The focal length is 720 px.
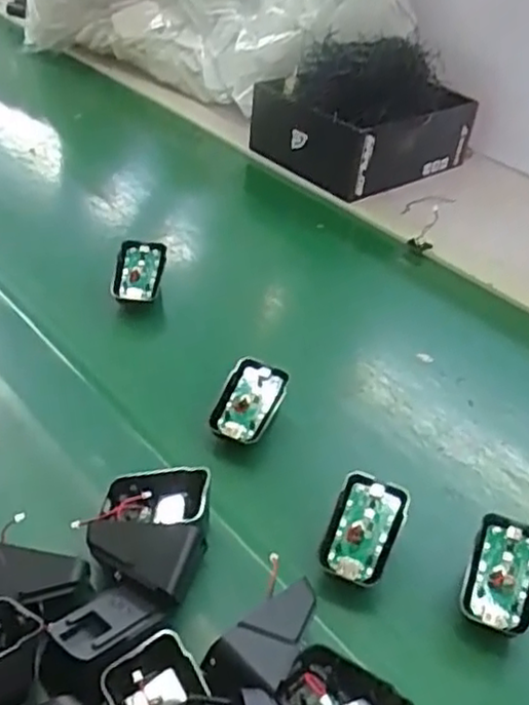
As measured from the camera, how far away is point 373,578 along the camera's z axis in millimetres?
445

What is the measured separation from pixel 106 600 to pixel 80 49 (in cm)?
108.2

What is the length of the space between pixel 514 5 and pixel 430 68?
0.129 meters

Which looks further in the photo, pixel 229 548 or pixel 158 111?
pixel 158 111

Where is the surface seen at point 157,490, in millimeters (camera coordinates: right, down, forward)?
(-69, 89, 467)

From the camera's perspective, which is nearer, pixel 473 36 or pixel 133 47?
pixel 473 36

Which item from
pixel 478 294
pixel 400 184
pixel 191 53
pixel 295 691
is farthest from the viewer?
pixel 191 53

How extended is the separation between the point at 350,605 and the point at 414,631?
0.042 metres

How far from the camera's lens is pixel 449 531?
50.3 centimetres

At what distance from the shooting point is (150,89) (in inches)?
46.03

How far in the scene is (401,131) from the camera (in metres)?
0.876

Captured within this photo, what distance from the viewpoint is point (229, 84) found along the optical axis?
1.017 meters

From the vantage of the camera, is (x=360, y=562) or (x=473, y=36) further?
(x=473, y=36)

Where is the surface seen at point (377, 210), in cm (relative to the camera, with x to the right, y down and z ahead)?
(13.8, -17.3, 87.1)

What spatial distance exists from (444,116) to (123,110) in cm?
56.5

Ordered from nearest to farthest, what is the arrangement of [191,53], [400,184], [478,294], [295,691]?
[295,691] → [478,294] → [400,184] → [191,53]

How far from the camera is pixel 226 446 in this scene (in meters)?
0.546

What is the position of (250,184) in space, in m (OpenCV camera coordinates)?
(-0.020, -0.236, 1.006)

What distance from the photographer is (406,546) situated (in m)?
0.492

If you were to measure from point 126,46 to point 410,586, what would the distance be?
0.976 metres

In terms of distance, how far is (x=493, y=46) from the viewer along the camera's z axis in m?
0.944

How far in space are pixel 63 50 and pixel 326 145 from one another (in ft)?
2.072

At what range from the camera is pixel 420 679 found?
424mm
